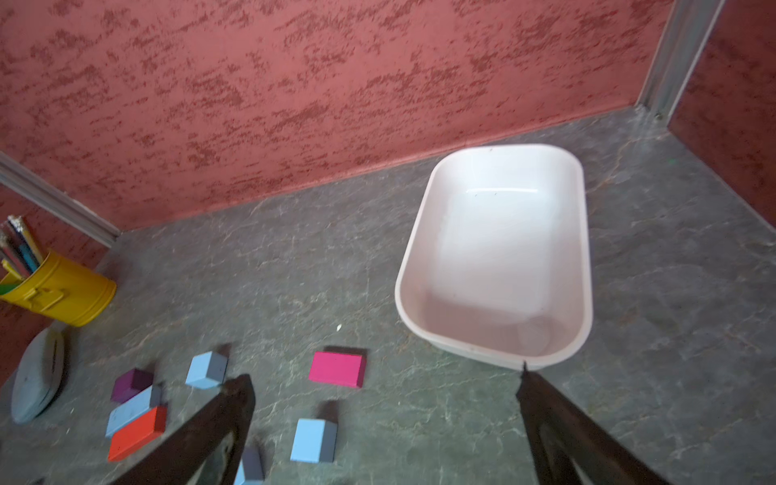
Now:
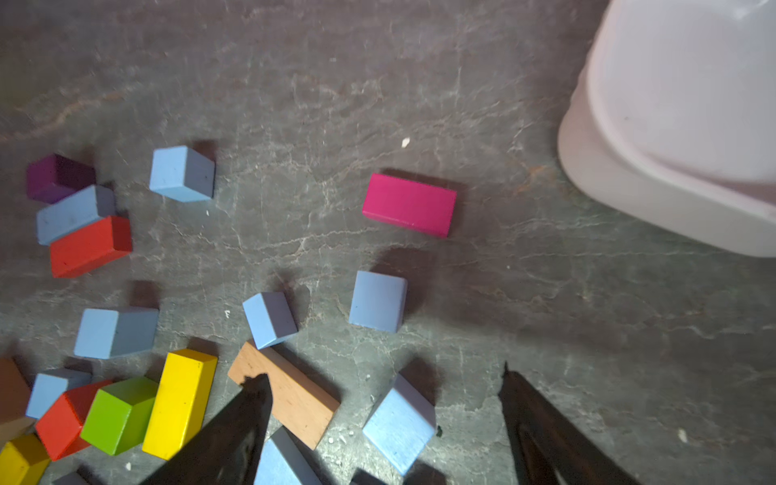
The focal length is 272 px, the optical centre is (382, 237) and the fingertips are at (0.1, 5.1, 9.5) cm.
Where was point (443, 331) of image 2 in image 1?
[360, 461]
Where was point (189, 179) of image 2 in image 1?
[210, 372]
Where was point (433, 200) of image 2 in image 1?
[348, 363]
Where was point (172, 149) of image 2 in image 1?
[203, 354]
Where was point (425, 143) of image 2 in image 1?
[350, 326]
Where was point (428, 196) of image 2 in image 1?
[346, 361]
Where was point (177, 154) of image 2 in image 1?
[206, 357]
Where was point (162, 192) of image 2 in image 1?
[192, 384]
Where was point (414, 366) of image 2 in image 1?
out of view
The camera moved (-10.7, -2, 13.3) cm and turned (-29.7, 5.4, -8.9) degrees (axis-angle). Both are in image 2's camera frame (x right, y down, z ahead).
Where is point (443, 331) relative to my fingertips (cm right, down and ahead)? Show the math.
Same point in image 1: (360, 461)
Lens distortion: small
Corrected for the turn = (360, 461) rotated by (29.7, -5.4, 8.9) degrees = (323, 280)
Disparity in x = 323 − 443 = -120 px
Pixels from centre = 323 − 382 = -59 px
Depth = (focal length × move right − pixels from centre × move ahead) / disparity = (272 × (-10.7) − (-59) × 13.3) / (-120) = (-2910.4 − (-784.7)) / (-120) = -2125.7 / (-120) = 17.7 cm
Right of the camera ≈ 4.0 cm
Down from the camera ≈ 5.7 cm
Offset = (right, down, depth) − fingertips = (4.0, 5.7, 17.7) − (0.1, 5.1, 9.5) = (3.9, 0.6, 8.2) cm
Would the fingertips close on that exact spot? no
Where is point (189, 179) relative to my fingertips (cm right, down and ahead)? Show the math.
Same point in image 1: (210, 372)
Lens distortion: small, but non-square pixels can throw off triangulation
Depth by eye ≈ 20.5 cm
Right of the camera ≈ -14.6 cm
Down from the camera ≈ -4.1 cm
Offset = (right, down, depth) − fingertips = (-14.6, -4.1, 20.5) − (0.1, 5.1, 9.5) = (-14.7, -9.2, 11.0) cm
Would the fingertips close on that exact spot? no
